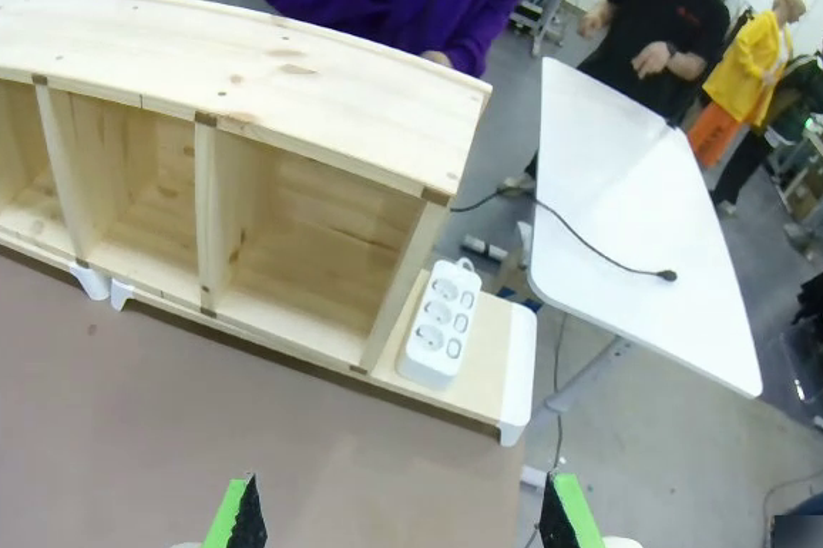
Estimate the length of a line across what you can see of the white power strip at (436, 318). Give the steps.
Real size ~ 6.9 cm
Edges: (417, 312), (469, 331)
Size in pixels = sqrt((469 - 417)**2 + (331 - 312)**2) = 55 px
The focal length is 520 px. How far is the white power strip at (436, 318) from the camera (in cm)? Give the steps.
Distance from the camera = focal length * real size / size in pixels = 520 * 6.9 / 55 = 65.2 cm
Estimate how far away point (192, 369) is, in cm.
60.4
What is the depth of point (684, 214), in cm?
121.6
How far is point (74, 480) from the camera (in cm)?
49.3
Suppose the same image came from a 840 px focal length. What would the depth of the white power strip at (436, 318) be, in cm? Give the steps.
Distance from the camera = focal length * real size / size in pixels = 840 * 6.9 / 55 = 105.4 cm
